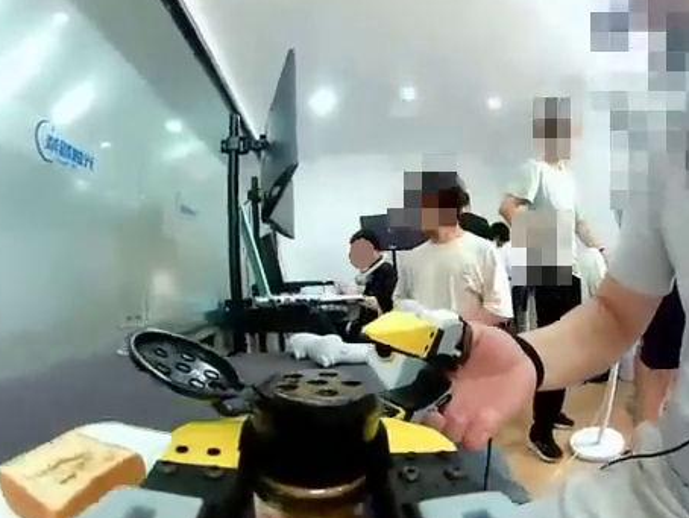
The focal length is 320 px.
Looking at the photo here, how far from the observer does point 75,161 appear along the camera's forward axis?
589 mm

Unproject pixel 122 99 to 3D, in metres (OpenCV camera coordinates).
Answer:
(-0.705, -0.553, 0.775)

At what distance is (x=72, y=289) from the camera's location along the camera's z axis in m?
0.58

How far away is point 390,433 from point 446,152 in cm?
338.4

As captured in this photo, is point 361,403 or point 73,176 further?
point 73,176

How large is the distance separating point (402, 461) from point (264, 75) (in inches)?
91.12

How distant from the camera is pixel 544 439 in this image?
50.85 inches

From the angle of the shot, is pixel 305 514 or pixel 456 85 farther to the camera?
pixel 456 85

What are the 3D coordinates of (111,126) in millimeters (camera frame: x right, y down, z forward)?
(-699, -434, 740)

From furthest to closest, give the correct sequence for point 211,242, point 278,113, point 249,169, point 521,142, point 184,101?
point 521,142 > point 249,169 > point 211,242 > point 184,101 > point 278,113

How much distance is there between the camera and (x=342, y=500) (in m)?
0.07

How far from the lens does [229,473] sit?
0.06 meters

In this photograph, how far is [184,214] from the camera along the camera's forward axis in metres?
1.29

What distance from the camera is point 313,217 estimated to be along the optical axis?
3.19m

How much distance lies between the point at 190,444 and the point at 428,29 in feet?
7.09

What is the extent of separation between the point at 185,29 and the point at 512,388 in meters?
1.85

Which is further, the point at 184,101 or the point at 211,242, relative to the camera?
the point at 211,242

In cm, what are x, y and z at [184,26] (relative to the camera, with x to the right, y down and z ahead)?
(-74.9, -121.4, 116.2)

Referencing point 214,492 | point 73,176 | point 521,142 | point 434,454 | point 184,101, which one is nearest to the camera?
point 214,492

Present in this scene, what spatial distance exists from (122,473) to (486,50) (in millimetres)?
2462

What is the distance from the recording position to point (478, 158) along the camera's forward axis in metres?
3.08

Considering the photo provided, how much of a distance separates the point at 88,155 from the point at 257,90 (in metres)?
1.68

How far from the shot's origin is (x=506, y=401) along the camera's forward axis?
23.1 centimetres
